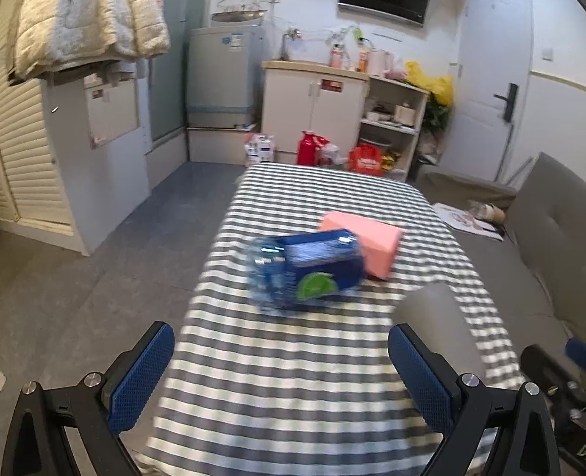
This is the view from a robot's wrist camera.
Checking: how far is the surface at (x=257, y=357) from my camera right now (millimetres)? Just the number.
212
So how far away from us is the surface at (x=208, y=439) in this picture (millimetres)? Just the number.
145
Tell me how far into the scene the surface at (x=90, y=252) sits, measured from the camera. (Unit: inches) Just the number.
37.7
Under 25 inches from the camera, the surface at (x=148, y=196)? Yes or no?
no
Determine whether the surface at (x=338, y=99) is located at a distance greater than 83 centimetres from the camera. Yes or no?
yes
